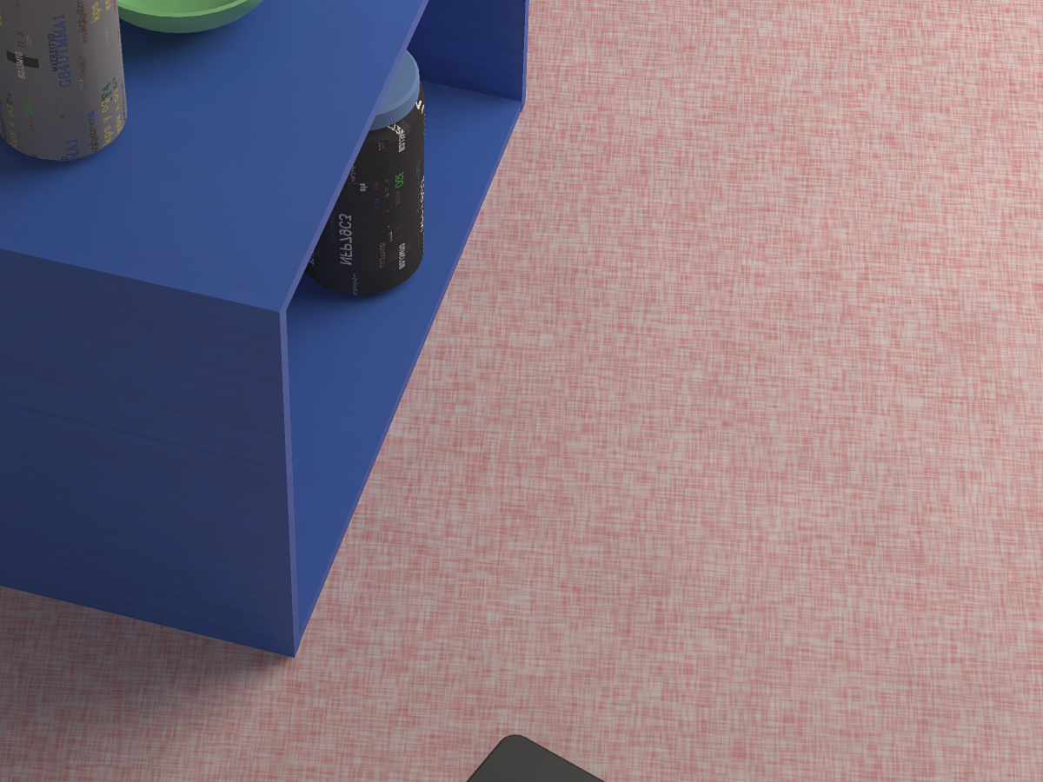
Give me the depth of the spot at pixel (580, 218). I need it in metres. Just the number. 2.0
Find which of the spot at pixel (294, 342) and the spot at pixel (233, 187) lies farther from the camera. spot at pixel (294, 342)
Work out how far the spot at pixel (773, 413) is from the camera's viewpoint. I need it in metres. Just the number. 1.9
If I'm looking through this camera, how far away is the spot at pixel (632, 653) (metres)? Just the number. 1.8
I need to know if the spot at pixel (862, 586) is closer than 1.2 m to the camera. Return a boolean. false
